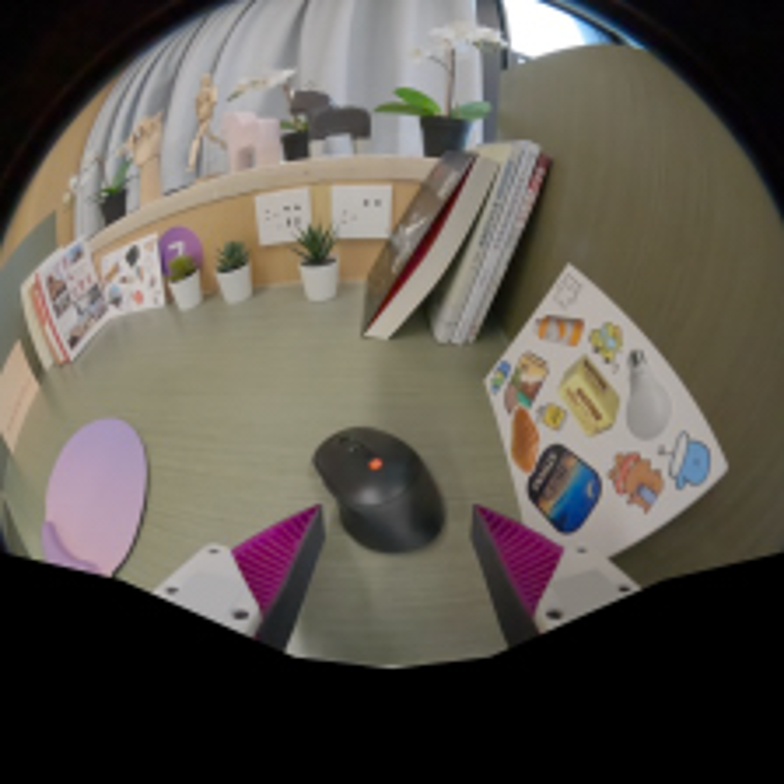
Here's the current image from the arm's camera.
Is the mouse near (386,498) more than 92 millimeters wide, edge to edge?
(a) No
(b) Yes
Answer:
a
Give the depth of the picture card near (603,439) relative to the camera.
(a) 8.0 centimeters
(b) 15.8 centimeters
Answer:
b
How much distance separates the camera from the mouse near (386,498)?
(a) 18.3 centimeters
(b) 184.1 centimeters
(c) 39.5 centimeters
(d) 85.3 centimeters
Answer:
a
